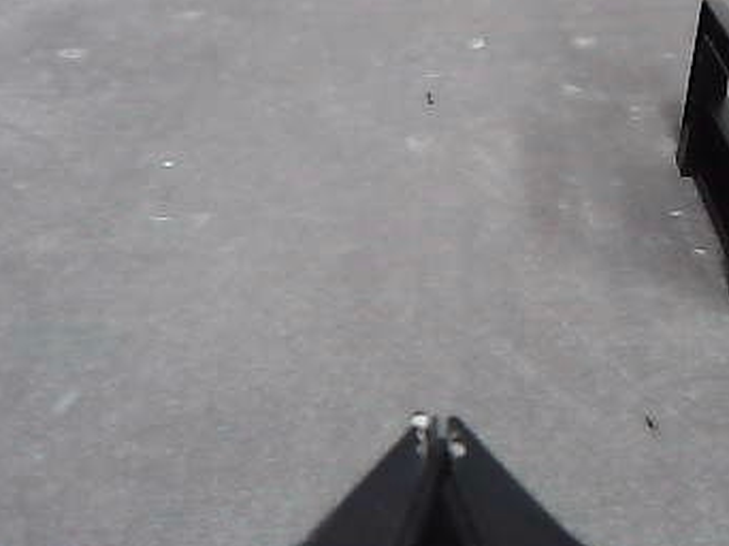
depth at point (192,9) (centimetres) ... 62
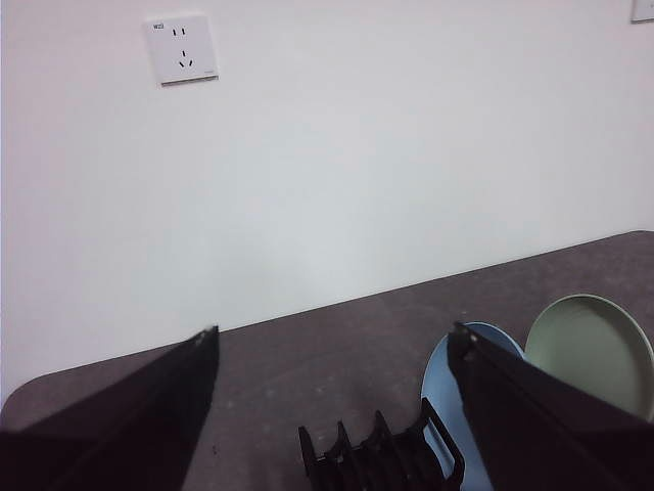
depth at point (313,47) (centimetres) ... 76
